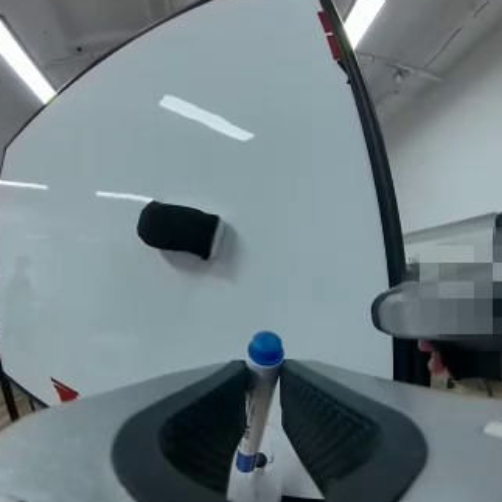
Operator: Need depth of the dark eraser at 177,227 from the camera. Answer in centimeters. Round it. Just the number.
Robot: 27
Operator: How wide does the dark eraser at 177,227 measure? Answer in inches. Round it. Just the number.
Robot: 2
